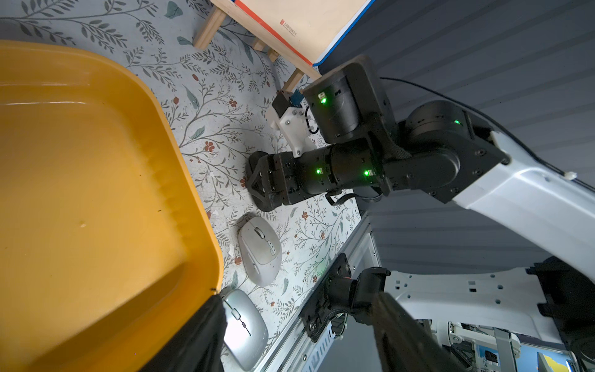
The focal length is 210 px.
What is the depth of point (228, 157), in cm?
32.3
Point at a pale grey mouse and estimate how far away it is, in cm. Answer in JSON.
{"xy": [246, 332], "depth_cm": 28.3}
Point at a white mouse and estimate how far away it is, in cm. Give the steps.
Position in the image: (257, 236)
Endpoints: (241, 255), (280, 246)
Size in pixels = √((280 − 241)² + (255 − 246)²) = 40 px
True size ≈ 6.1 cm
Distance from the camera = focal length × true size ÷ size in pixels = 210 × 6.1 ÷ 40 = 32.0 cm
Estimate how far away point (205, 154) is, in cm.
29.5
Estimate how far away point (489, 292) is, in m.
0.269
